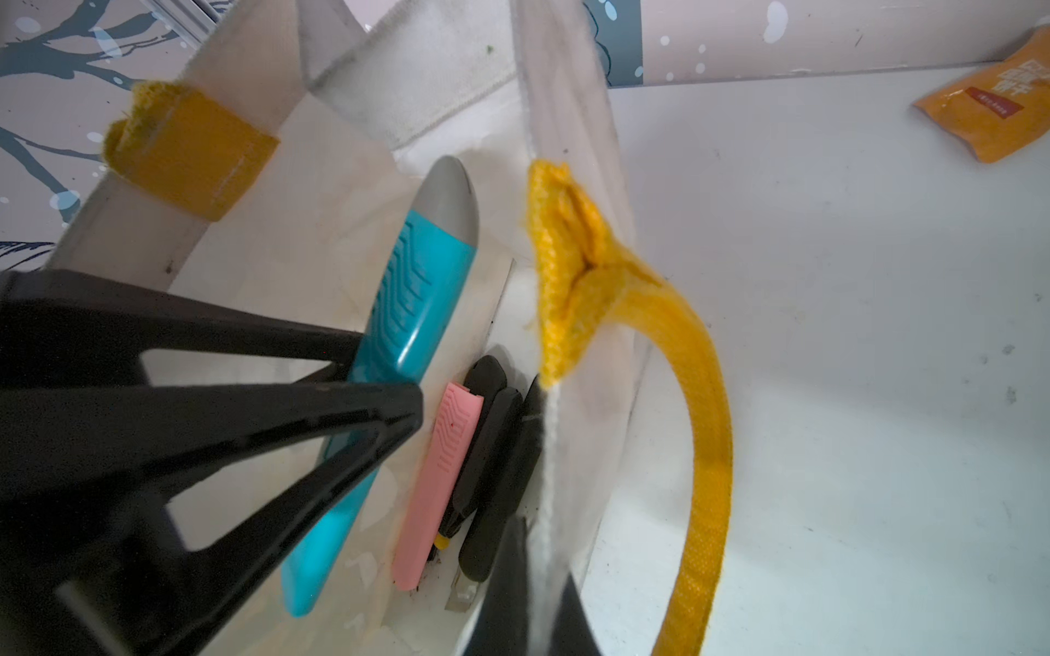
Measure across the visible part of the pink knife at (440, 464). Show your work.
Real size ≈ 13.9 cm
Edges: (399, 589), (466, 389)
Apparent size = √((466 − 399)² + (589 − 389)²) = 211 px
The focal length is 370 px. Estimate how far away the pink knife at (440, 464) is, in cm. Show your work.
Depth = focal length × real size / apparent size = 370 × 13.9 / 211 = 24.4 cm
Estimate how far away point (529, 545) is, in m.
0.08
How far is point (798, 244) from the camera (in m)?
0.27
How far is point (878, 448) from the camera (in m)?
0.21
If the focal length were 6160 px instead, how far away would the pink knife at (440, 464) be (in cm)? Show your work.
Depth = focal length × real size / apparent size = 6160 × 13.9 / 211 = 405.8 cm
